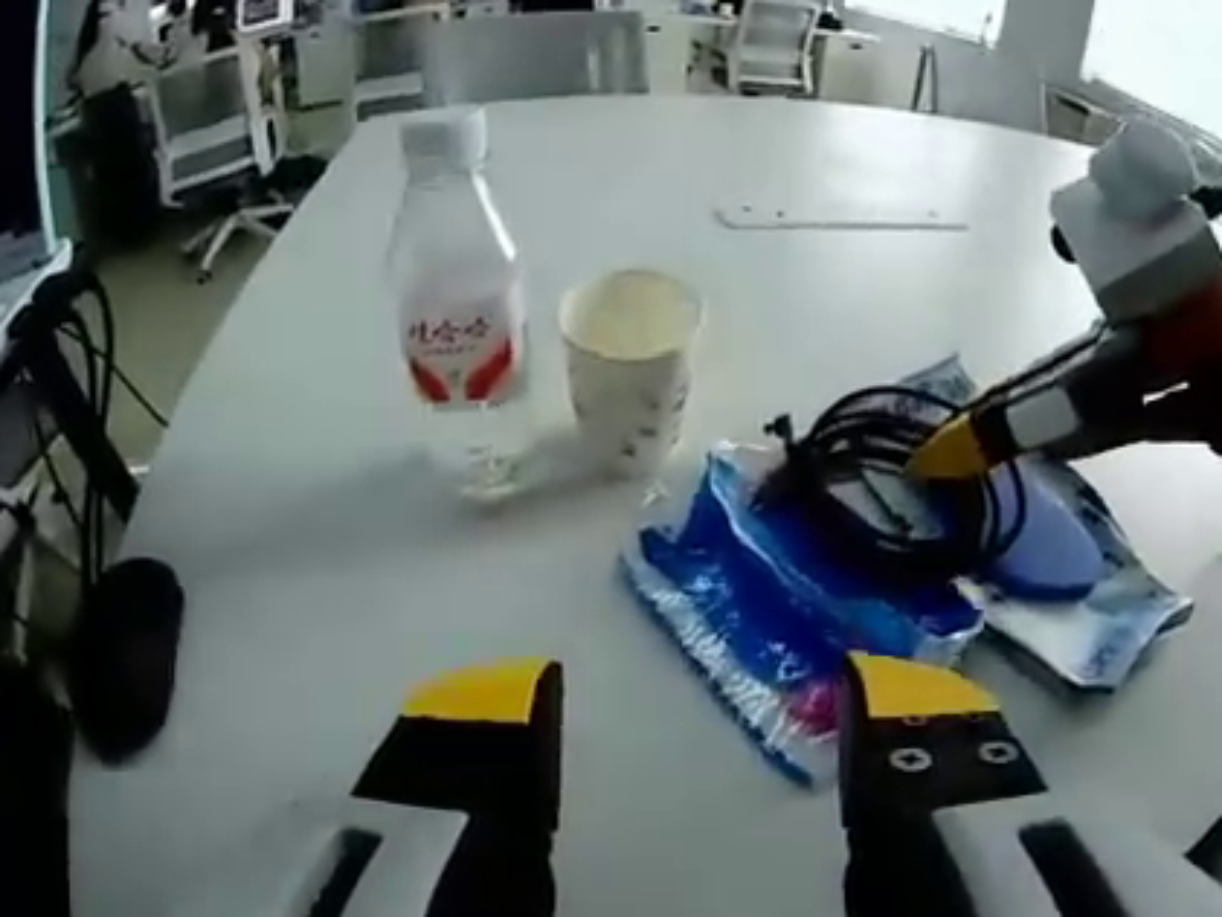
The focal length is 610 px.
Taking its longest dimension, the paper cup measures about 10.0 cm.
In reality, the paper cup is 5.1 cm wide.
In camera coordinates, the paper cup has a depth of 30.6 cm.
